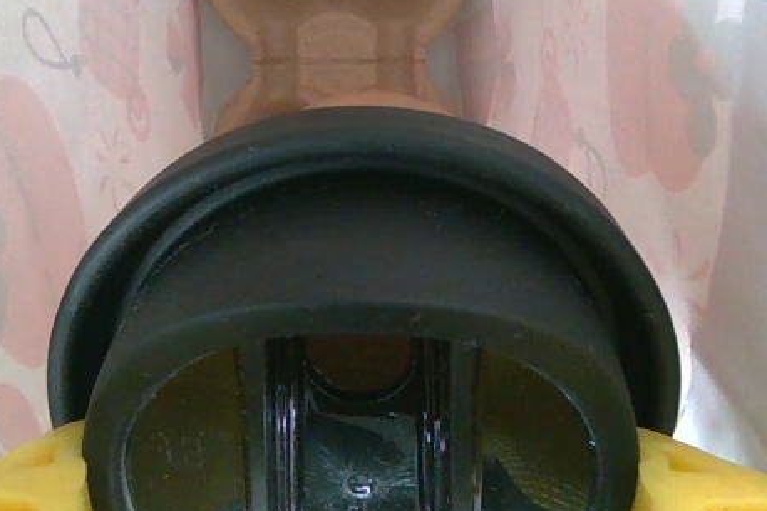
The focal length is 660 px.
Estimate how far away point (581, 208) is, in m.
0.079
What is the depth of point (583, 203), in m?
0.079
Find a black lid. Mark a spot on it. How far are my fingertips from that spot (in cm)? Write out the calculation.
Where the fingertips would meet: at (376, 465), depth ≈ 9.3 cm
Black lid: at (364, 349), depth ≈ 7.9 cm
Ahead = object depth − fingertip depth = 7.9 − 9.3 = -1.4 cm
Right of the fingertips ≈ -0.1 cm
Down from the fingertips ≈ -2.0 cm
Distance = √(ahead² + right² + down²) = √((-1.4)² + (-0.1)² + (-2.0)²) = 2.4 cm
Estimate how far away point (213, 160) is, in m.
0.077
